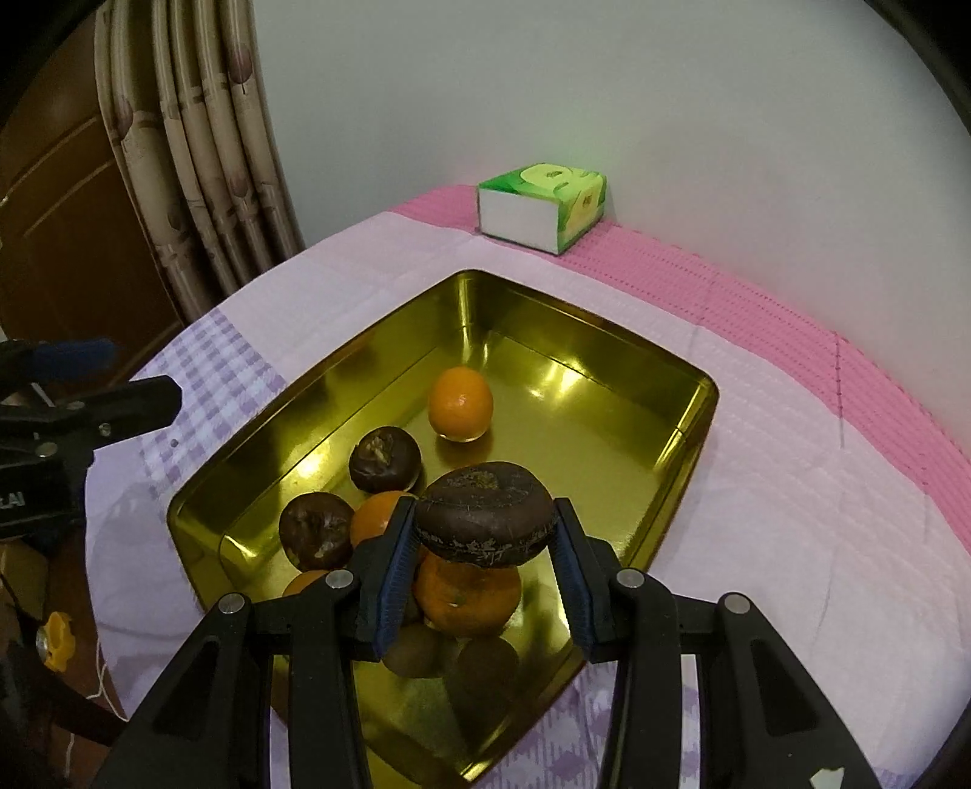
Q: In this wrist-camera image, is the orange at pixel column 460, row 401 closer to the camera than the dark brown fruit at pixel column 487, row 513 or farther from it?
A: Farther
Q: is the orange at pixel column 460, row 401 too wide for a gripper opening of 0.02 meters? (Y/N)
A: Y
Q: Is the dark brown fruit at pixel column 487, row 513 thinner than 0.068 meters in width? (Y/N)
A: Y
